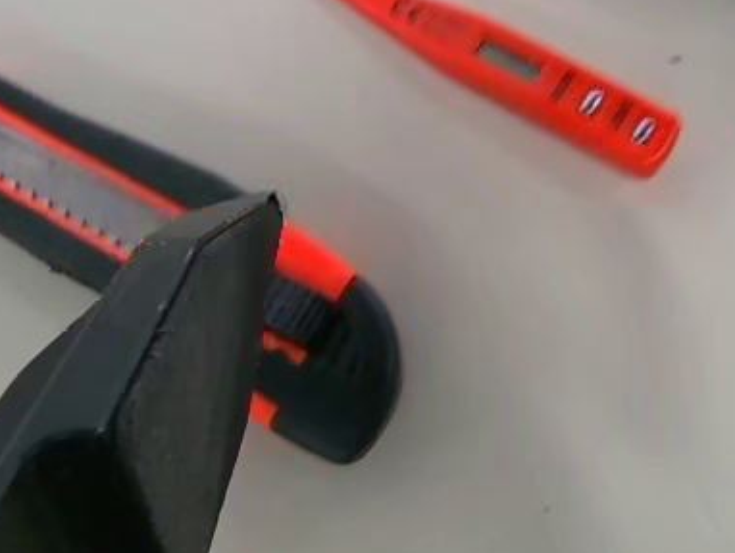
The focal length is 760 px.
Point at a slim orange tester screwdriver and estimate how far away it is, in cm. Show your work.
Location: (476, 60)
Edge pixels: (454, 80), (486, 18)
Span in the image = √((486 - 454)² + (80 - 18)²) = 70 px
True span ≈ 1.7 cm
Distance = focal length · true span / span in the image = 760 · 1.7 / 70 = 18.5 cm
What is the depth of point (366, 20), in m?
0.20
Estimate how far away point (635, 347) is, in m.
0.17
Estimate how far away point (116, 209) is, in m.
0.17
